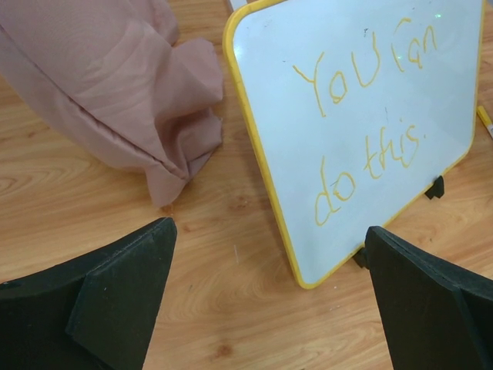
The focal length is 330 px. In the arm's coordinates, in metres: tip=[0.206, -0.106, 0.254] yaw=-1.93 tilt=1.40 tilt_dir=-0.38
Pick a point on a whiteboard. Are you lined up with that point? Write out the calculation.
Whiteboard: at (354, 69)
Where the gripper would land, going straight down: (240, 318)
Error right in the image ≈ 0.079 m
Error up in the image ≈ 0.181 m
Image right, in the arm's axes = (cos(yaw), sin(yaw)) = (cos(-1.93), sin(-1.93)) = (-0.352, -0.936)
Image up, in the arm's axes = (-sin(yaw), cos(yaw)) = (0.936, -0.352)
Move = error right · image right + error up · image up = 0.079 · (-0.352, -0.936) + 0.181 · (0.936, -0.352) = (0.142, -0.138) m
Target = tip + move = (0.206, -0.106) + (0.142, -0.138) = (0.348, -0.244) m
Distance to move = √(0.142² + (-0.138)²) = 0.198 m
Lined up (within 0.02 m)? 0.198 ≥ 0.02, so no
